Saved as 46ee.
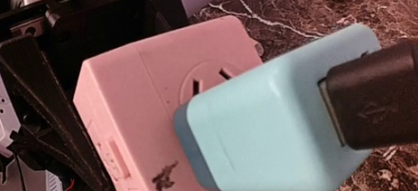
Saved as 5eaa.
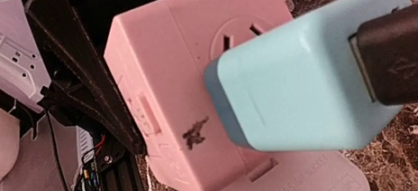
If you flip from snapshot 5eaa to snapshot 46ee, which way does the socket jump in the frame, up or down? down
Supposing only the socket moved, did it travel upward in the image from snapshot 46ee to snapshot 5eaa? yes
